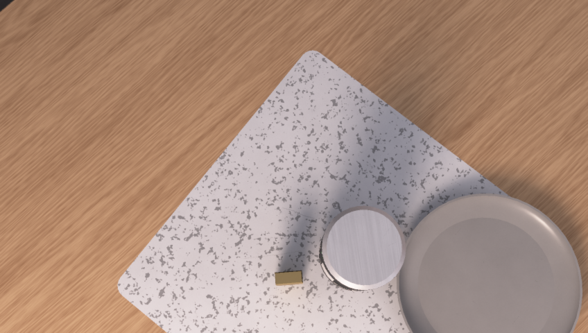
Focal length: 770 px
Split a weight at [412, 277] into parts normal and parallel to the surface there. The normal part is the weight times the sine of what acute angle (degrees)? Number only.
71
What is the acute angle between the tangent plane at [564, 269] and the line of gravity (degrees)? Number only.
66
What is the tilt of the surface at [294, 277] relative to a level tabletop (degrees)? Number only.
0
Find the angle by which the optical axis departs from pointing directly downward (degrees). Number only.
10
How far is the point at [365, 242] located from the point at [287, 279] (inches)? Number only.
4
